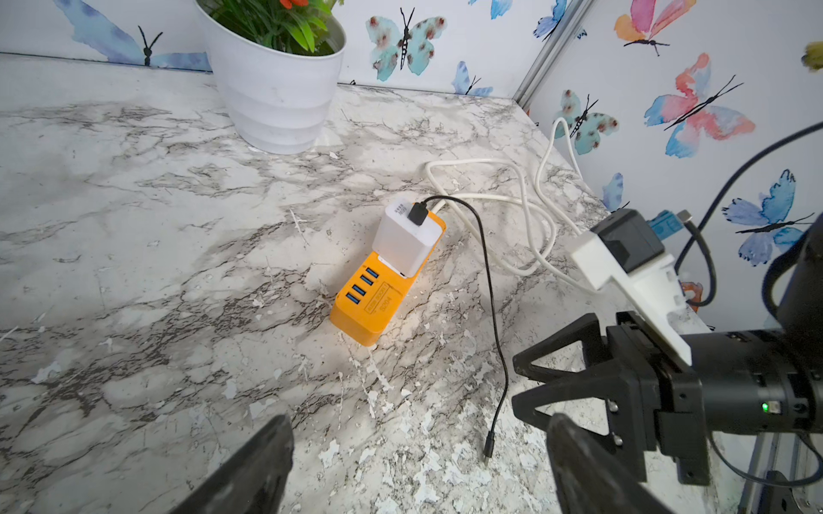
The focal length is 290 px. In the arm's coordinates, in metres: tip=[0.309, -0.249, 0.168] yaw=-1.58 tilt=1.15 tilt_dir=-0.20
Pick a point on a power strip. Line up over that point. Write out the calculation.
Power strip: pixel (363, 307)
Spot straight below the gripper: (334, 463)
Gap right in the picture ≈ 0.001 m
Gap up in the picture ≈ 0.103 m
Picture right, in the arm's axes = (cos(yaw), sin(yaw)) = (cos(-1.58), sin(-1.58)) = (-0.009, -1.000)
Picture up, in the arm's axes = (-sin(yaw), cos(yaw)) = (1.000, -0.009)
Move = gap right * picture right + gap up * picture up = 0.001 * (-0.009, -1.000) + 0.103 * (1.000, -0.009) = (0.103, -0.002) m
Target = tip + move = (0.309, -0.249) + (0.103, -0.002) = (0.412, -0.251) m
Distance to move = sqrt(0.103^2 + (-0.002)^2) = 0.103 m
Already lined up (within 0.02 m)? 0.103 >= 0.02, so no
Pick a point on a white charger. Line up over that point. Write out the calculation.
White charger: pixel (403, 243)
Spot straight below the gripper: (334, 463)
Gap right in the picture ≈ 0.024 m
Gap up in the picture ≈ 0.147 m
Picture right, in the arm's axes = (cos(yaw), sin(yaw)) = (cos(-1.58), sin(-1.58)) = (-0.009, -1.000)
Picture up, in the arm's axes = (-sin(yaw), cos(yaw)) = (1.000, -0.009)
Move = gap right * picture right + gap up * picture up = 0.024 * (-0.009, -1.000) + 0.147 * (1.000, -0.009) = (0.147, -0.025) m
Target = tip + move = (0.309, -0.249) + (0.147, -0.025) = (0.456, -0.274) m
Distance to move = sqrt(0.147^2 + (-0.025)^2) = 0.149 m
Already lined up (within 0.02 m)? 0.149 >= 0.02, so no
